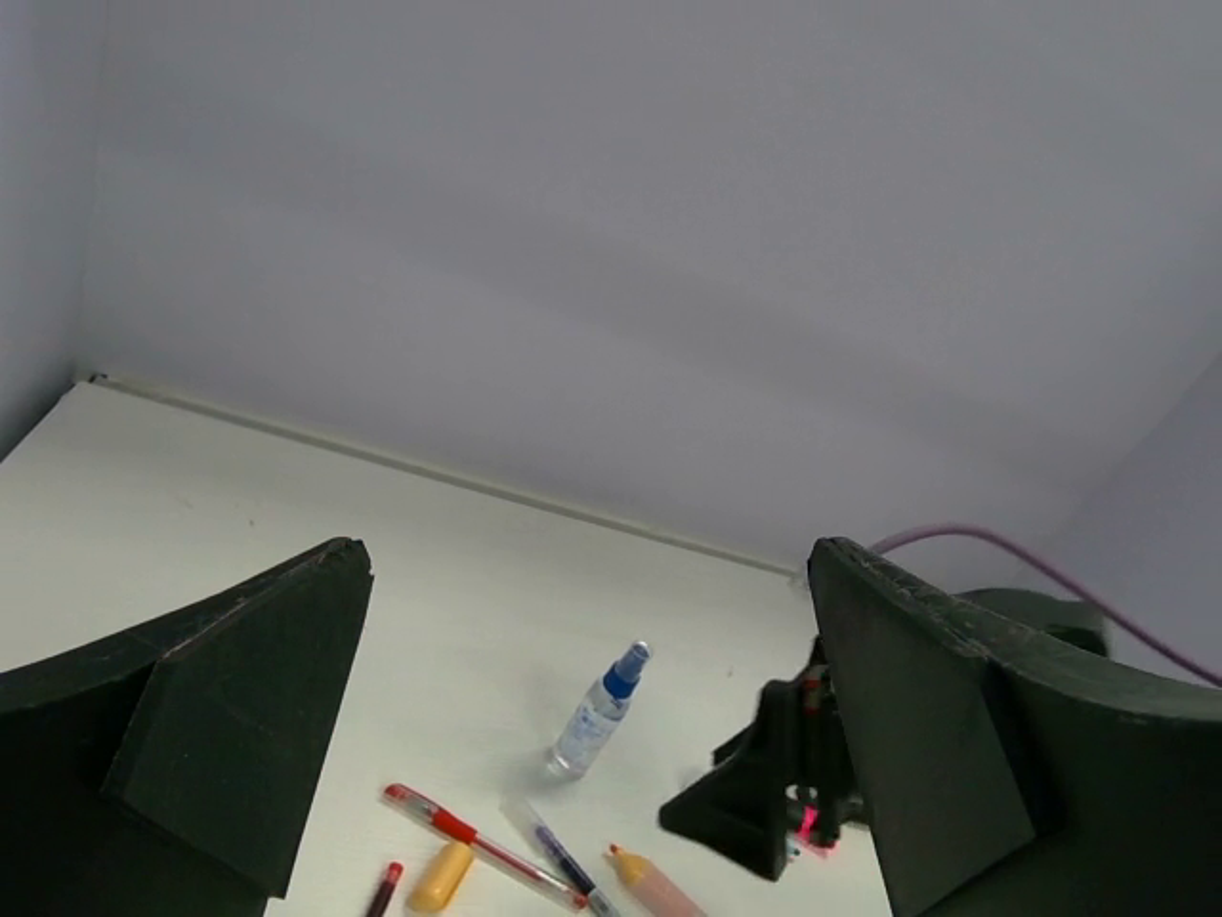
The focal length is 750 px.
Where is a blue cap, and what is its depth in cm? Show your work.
Location: (621, 679)
Opposite edges: (609, 693), (649, 650)
Apparent size = √((649 - 609)² + (693 - 650)²) = 59 px
Actual size ≈ 4.2 cm
Depth = focal length · actual size / apparent size = 750 · 4.2 / 59 = 53.4 cm
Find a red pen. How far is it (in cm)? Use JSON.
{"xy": [413, 803], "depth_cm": 48.2}
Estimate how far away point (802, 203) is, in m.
0.733
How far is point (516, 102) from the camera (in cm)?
64.8
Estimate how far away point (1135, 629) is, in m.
0.879
